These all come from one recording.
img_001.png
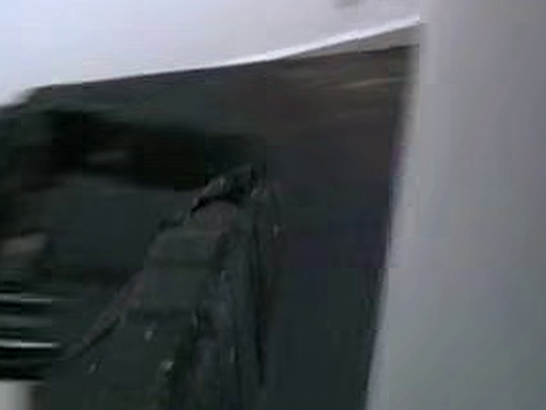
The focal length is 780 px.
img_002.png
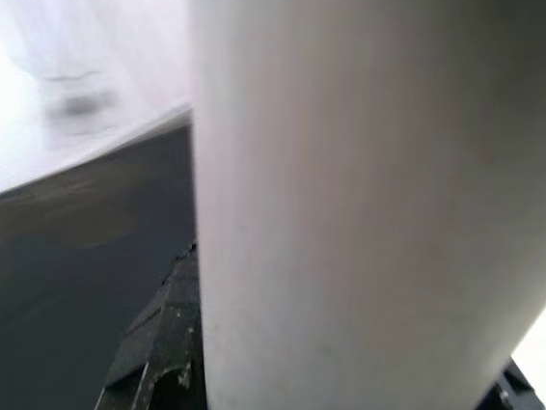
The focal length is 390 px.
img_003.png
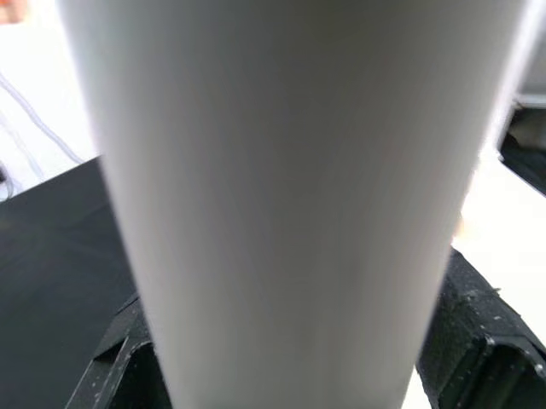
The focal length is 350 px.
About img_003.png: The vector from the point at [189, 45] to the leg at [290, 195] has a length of 2 centimeters.
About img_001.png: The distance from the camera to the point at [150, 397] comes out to 7 centimeters.
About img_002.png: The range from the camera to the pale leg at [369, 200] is 5 centimeters.
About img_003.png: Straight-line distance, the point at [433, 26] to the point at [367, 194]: 2 centimeters.
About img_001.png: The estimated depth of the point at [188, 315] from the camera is 8 centimeters.
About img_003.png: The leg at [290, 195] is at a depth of 5 centimeters.
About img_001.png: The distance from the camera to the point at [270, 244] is 10 centimeters.
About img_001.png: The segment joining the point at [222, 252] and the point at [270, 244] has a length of 2 centimeters.
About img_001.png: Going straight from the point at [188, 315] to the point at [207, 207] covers 3 centimeters.
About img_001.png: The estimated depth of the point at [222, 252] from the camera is 9 centimeters.
